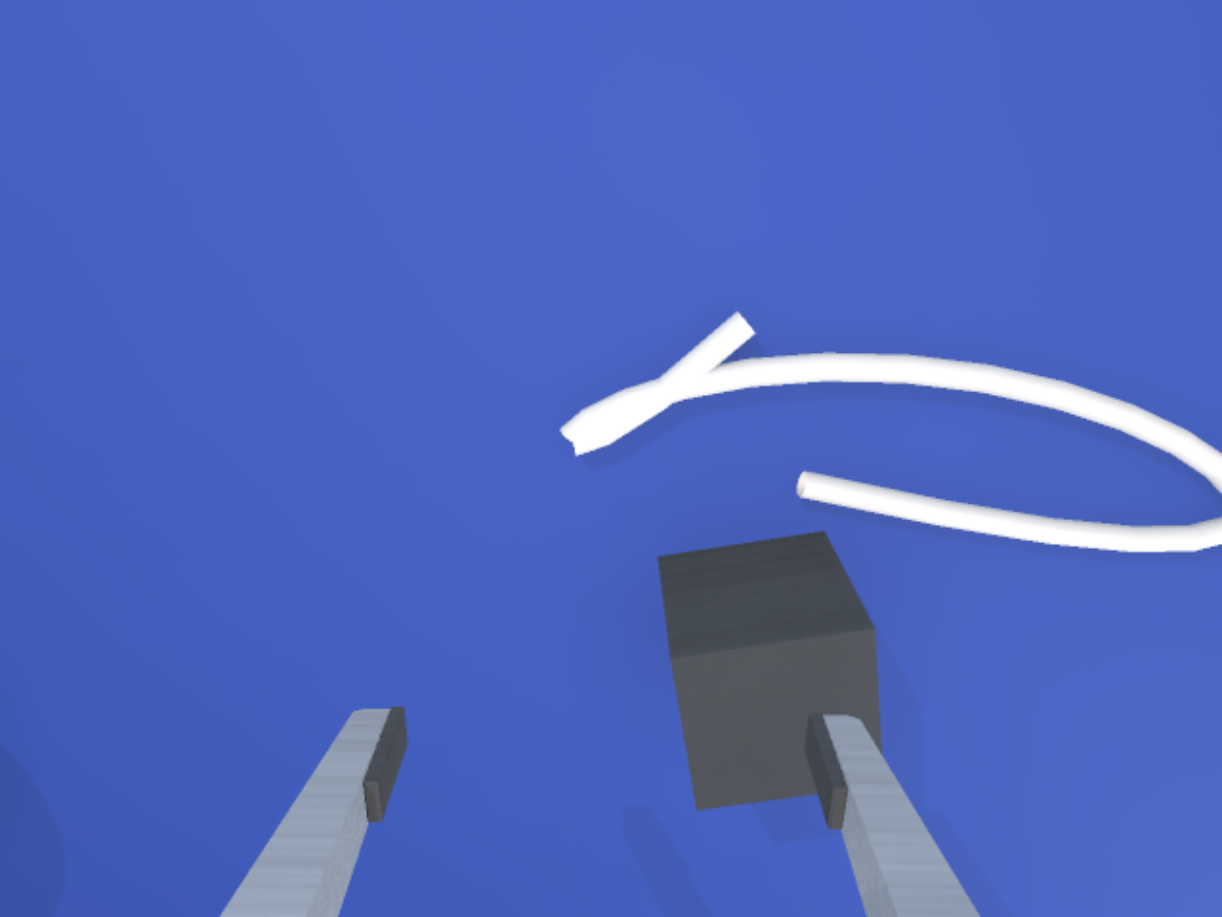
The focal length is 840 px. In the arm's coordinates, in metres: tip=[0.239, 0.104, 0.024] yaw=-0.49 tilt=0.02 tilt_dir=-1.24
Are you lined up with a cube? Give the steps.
Cube: pixel (764, 661)
Spot straight below the gripper: (604, 529)
Offset right in the picture: about 0.035 m
Offset up in the picture: about -0.008 m
Picture right, in the arm's axes = (cos(yaw), sin(yaw)) = (cos(-0.49), sin(-0.49)) = (0.882, -0.471)
Picture up, in the arm's axes = (-sin(yaw), cos(yaw)) = (0.471, 0.882)
Move = offset right * picture right + offset up * picture up = 0.035 * (0.882, -0.471) + (-0.008) * (0.471, 0.882) = (0.027, -0.024) m
New position = tip + move = (0.239, 0.104) + (0.027, -0.024) = (0.266, 0.080) m
Distance to move = sqrt(0.027^2 + (-0.024)^2) = 0.036 m
Lined up (within 0.02 m)? 0.036 >= 0.02, so no
